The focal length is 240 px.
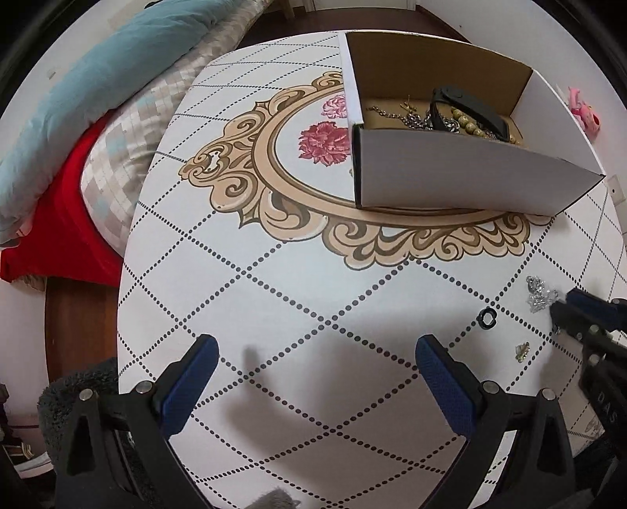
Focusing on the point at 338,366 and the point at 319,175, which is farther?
the point at 319,175

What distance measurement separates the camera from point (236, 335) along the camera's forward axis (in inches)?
5.55

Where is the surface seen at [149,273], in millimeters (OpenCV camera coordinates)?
(-136, 6, 164)

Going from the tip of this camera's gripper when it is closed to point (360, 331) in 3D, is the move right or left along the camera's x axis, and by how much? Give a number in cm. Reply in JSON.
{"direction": "right", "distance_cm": 2.6}

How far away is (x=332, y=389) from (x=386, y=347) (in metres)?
0.039

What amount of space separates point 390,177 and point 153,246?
0.187 metres

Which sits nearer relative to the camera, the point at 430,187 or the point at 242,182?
the point at 430,187

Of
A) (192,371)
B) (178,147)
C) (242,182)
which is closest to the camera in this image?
(192,371)

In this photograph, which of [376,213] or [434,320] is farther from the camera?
[376,213]

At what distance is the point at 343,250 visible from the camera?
143 mm

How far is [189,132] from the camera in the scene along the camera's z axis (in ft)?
0.658

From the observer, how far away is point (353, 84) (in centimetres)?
8.8

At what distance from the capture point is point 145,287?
6.35 inches

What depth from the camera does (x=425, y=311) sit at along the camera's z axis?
0.127m

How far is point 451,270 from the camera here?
0.129 meters

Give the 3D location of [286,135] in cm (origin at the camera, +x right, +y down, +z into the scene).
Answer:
(-2.3, -10.5, 17.3)

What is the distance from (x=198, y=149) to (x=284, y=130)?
0.284ft

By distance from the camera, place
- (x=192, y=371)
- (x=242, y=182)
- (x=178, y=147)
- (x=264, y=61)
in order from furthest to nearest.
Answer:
(x=264, y=61)
(x=178, y=147)
(x=242, y=182)
(x=192, y=371)

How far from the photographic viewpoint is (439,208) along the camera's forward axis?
13.9 centimetres

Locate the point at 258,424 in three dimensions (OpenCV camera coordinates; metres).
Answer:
(-0.035, 0.099, 0.125)

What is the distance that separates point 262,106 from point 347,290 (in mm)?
187

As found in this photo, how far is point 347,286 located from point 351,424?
0.273 feet

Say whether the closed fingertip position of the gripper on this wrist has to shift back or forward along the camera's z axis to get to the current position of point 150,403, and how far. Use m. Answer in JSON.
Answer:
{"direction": "back", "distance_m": 0.075}

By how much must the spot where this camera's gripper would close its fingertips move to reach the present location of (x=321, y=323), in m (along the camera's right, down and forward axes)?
(0.004, -0.002, 0.004)

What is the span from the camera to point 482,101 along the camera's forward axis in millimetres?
141

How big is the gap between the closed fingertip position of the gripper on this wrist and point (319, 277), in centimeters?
3.0

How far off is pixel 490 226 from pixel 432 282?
62 millimetres
